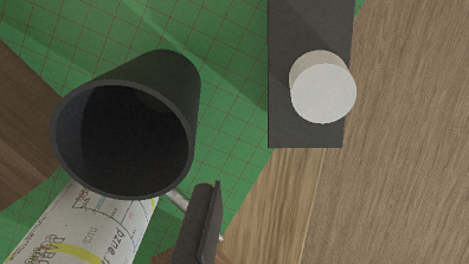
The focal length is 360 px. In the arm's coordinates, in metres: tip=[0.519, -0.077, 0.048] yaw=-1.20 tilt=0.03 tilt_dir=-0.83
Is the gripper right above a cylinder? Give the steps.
Cylinder: at (321, 87)
Where the gripper would land: (322, 90)
Gap right in the image ≈ 0.000 m
Gap up in the image ≈ 0.002 m
Image right, in the arm's axes = (cos(yaw), sin(yaw)) = (cos(-1.20), sin(-1.20)) = (0.362, -0.932)
Image up, in the arm's axes = (-sin(yaw), cos(yaw)) = (0.932, 0.362)
Move = gap right × image right + gap up × image up = 0.000 × (0.362, -0.932) + 0.002 × (0.932, 0.362) = (0.002, 0.001) m
New position = tip + move = (0.519, -0.077) + (0.002, 0.001) = (0.521, -0.076) m
Distance to move = √(0.002² + 0.001²) = 0.002 m
Lined up (within 0.02 m)? 0.002 < 0.02, so yes
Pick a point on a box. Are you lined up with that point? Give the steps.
Box: at (301, 30)
Where the gripper would land: (322, 90)
Gap right in the image ≈ -0.010 m
Gap up in the image ≈ 0.027 m
Image right, in the arm's axes = (cos(yaw), sin(yaw)) = (cos(-1.20), sin(-1.20)) = (0.362, -0.932)
Image up, in the arm's axes = (-sin(yaw), cos(yaw)) = (0.932, 0.362)
Move = gap right × image right + gap up × image up = -0.010 × (0.362, -0.932) + 0.027 × (0.932, 0.362) = (0.022, 0.019) m
New position = tip + move = (0.519, -0.077) + (0.022, 0.019) = (0.541, -0.058) m
Distance to move = √(0.022² + 0.019²) = 0.029 m
Lined up (within 0.02 m)? 0.029 ≥ 0.02, so no
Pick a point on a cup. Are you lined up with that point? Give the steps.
Cup: at (130, 127)
Where the gripper would land: (322, 90)
Gap right in the image ≈ -0.122 m
Gap up in the image ≈ -0.040 m
Image right, in the arm's axes = (cos(yaw), sin(yaw)) = (cos(-1.20), sin(-1.20)) = (0.362, -0.932)
Image up, in the arm's axes = (-sin(yaw), cos(yaw)) = (0.932, 0.362)
Move = gap right × image right + gap up × image up = -0.122 × (0.362, -0.932) + (-0.040) × (0.932, 0.362) = (-0.081, 0.099) m
New position = tip + move = (0.519, -0.077) + (-0.081, 0.099) = (0.438, 0.022) m
Distance to move = √((-0.081)² + 0.099²) = 0.128 m
Lined up (within 0.02 m)? 0.128 ≥ 0.02, so no
